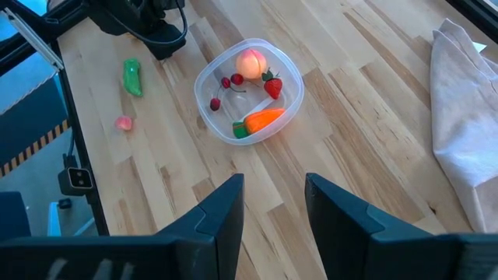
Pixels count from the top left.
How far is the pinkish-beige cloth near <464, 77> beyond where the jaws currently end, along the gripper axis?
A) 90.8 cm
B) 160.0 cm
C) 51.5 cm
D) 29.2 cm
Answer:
D
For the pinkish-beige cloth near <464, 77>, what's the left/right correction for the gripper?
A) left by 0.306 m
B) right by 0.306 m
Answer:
B
